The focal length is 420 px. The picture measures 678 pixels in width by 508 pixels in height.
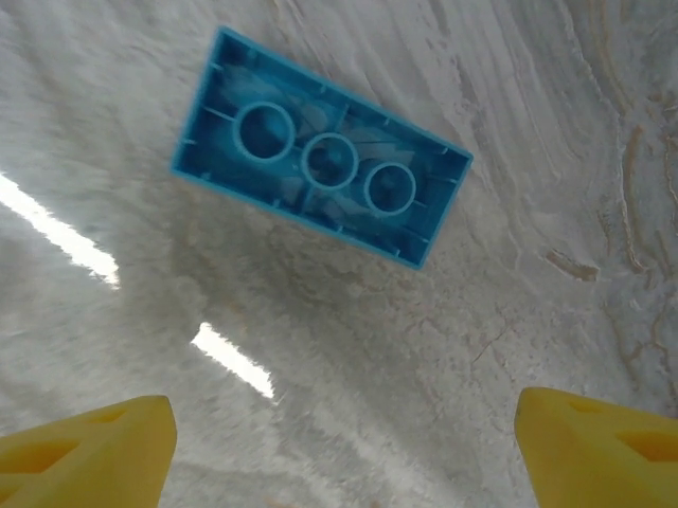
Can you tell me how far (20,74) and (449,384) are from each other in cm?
15.1

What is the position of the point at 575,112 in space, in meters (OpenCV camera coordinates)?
(0.074, -0.045, 0.129)

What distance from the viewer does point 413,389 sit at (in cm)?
14.2

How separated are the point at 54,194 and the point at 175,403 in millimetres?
68

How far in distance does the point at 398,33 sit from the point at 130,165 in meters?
0.079

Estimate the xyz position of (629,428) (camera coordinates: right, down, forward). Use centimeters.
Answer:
(4.9, 3.0, 7.0)

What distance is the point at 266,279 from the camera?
4.74 inches

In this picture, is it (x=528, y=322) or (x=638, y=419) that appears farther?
(x=528, y=322)

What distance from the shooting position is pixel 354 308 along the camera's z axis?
12.9cm

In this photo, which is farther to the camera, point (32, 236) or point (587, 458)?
point (32, 236)

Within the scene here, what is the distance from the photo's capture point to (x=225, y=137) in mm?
96

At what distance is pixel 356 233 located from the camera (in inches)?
4.27

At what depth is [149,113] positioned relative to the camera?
10.3cm

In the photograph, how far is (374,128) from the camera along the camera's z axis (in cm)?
10.4

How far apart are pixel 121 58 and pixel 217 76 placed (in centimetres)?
2.8

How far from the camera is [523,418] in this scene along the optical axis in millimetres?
91

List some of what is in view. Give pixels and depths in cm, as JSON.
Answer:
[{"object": "long blue brick", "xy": [323, 159], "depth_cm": 9.9}]

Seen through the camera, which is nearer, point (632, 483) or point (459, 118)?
point (632, 483)
